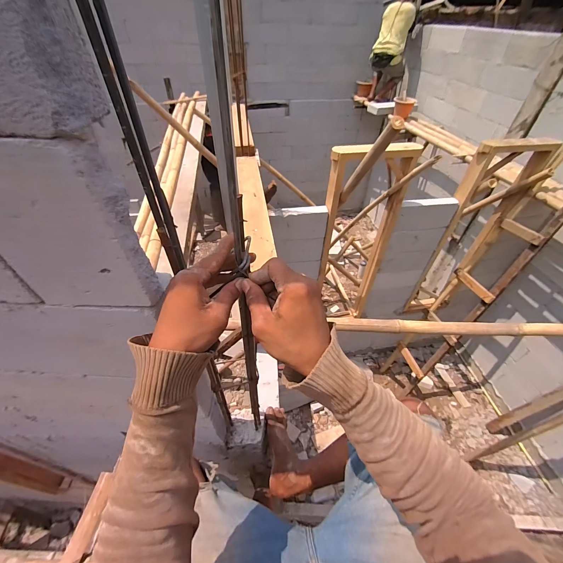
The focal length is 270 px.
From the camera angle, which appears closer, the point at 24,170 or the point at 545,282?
the point at 24,170

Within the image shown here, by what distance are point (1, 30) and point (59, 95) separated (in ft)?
0.12

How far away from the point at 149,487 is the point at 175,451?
0.115 ft

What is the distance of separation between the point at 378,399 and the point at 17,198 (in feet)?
1.27

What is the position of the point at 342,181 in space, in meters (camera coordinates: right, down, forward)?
(0.343, -0.561, 1.529)

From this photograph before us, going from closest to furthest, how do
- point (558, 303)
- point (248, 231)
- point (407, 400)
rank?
point (407, 400) < point (248, 231) < point (558, 303)

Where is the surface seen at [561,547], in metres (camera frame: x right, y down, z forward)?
(1.693, 1.607, 1.644)

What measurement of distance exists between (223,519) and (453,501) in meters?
0.43

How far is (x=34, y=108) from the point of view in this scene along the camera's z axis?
0.19 meters

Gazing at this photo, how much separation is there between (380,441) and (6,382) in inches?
26.71

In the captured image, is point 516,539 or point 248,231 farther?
point 248,231

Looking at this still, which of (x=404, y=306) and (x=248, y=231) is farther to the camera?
(x=404, y=306)

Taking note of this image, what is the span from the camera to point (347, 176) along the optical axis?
4.811 ft

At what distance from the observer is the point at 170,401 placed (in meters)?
0.27

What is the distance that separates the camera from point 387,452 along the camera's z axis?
287mm

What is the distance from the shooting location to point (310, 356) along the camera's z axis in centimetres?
26.3

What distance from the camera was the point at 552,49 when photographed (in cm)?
181.5

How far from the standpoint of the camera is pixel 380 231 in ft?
6.17

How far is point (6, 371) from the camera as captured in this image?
1.615ft

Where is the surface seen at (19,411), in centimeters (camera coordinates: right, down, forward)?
(-61.0, 30.4, 63.3)

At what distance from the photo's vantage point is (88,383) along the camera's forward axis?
50.2 cm

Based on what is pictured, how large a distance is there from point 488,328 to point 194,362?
3.922ft

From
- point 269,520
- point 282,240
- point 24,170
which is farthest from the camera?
point 282,240
